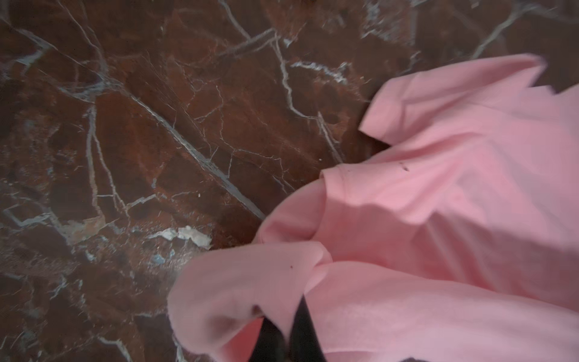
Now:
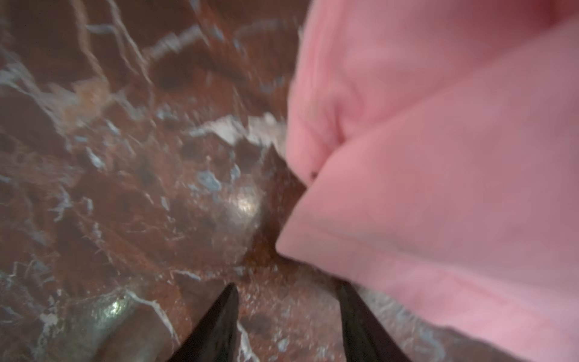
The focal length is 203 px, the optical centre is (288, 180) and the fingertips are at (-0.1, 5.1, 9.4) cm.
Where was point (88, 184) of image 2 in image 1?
[81, 271]
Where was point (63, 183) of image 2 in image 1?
[64, 273]
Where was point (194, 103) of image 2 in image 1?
[152, 224]
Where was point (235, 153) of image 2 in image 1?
[172, 244]
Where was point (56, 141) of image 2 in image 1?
[65, 249]
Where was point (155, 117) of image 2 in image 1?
[130, 231]
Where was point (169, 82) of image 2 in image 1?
[139, 216]
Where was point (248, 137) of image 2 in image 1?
[178, 236]
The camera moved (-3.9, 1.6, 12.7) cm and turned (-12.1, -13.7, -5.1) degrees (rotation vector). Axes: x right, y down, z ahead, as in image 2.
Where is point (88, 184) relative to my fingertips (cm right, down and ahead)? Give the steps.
Same point in image 1: (81, 271)
Lens distortion: small
Corrected for the turn = (81, 271) rotated by (12.1, 13.7, 5.1) degrees = (165, 200)
Parallax in x = 165 - 88 = 77 px
Pixels from centre = 165 - 288 = -123 px
Depth = (focal length * move right - pixels from centre * move ahead) / parallax = (203 * (-3.9) - (-123) * 12.7) / 77 = (-791.7 - (-1562.1)) / 77 = 770.4 / 77 = 10.0 cm
Right of the camera = (x - centre x) * depth / focal length = (88 - 288) * 10.0 / 203 = -9.9 cm
Down from the camera = (y - centre y) * depth / focal length = (184 - 180) * 10.0 / 203 = 0.2 cm
Offset = (right, down, depth) - fingertips = (-9.9, 0.2, 10.0) - (-0.1, 5.1, 9.4) = (-9.8, -4.9, 0.6) cm
Between the fingers? no
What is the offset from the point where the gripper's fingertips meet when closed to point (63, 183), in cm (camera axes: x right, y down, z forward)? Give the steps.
Same point in image 1: (64, 273)
Lens distortion: small
Corrected for the turn = (64, 273) rotated by (12.1, 13.7, 5.1) degrees = (155, 200)
Parallax in x = 155 - 63 = 92 px
Pixels from centre = 155 - 288 = -133 px
Depth = (focal length * move right - pixels from centre * move ahead) / parallax = (203 * (-3.9) - (-133) * 12.7) / 92 = (-791.7 - (-1689.1)) / 92 = 897.4 / 92 = 9.8 cm
Right of the camera = (x - centre x) * depth / focal length = (63 - 288) * 9.8 / 203 = -10.9 cm
Down from the camera = (y - centre y) * depth / focal length = (183 - 180) * 9.8 / 203 = 0.1 cm
Offset = (right, down, depth) - fingertips = (-10.9, 0.1, 9.8) - (-0.1, 5.1, 9.4) = (-10.8, -5.0, 0.4) cm
Between the fingers? no
